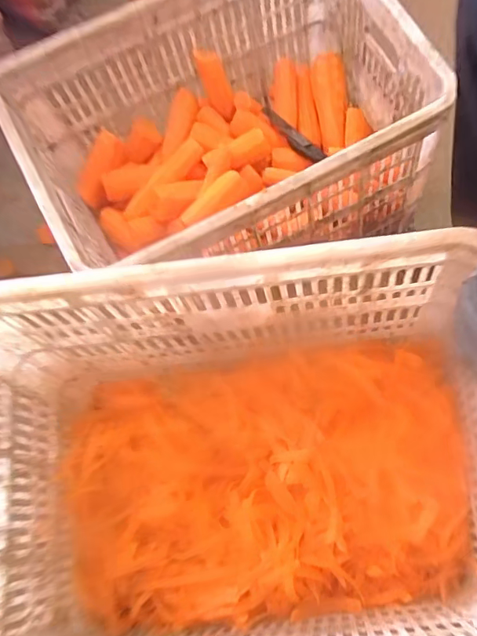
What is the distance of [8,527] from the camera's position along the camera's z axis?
534mm

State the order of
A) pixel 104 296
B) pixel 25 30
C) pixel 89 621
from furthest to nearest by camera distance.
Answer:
pixel 25 30 > pixel 89 621 > pixel 104 296

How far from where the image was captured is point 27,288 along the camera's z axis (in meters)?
0.521

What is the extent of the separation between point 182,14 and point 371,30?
265mm

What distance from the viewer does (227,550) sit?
55.2 centimetres

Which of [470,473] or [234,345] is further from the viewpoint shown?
[234,345]

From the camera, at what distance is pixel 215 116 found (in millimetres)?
812

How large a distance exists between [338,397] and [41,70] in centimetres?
59.1

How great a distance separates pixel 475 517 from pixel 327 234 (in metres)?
0.467

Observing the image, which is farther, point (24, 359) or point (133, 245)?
point (133, 245)

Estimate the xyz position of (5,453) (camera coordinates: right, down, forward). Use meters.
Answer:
(-0.276, 0.178, 0.567)

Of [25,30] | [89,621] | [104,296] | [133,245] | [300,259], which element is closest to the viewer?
[300,259]

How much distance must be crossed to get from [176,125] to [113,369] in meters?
0.420

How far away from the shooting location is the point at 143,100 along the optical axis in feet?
2.782

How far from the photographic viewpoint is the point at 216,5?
2.524 ft

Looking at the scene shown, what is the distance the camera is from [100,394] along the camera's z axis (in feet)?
2.295

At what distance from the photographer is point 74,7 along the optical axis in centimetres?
119.3

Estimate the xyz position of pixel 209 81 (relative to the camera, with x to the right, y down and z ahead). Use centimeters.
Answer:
(-2.6, -32.9, 79.6)

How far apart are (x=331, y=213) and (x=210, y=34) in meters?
0.325

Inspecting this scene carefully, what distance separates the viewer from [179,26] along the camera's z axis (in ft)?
2.507

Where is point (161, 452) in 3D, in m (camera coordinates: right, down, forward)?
(-0.106, 0.204, 0.630)

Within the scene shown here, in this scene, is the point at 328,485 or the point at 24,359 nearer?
the point at 328,485

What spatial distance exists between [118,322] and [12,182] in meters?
0.585
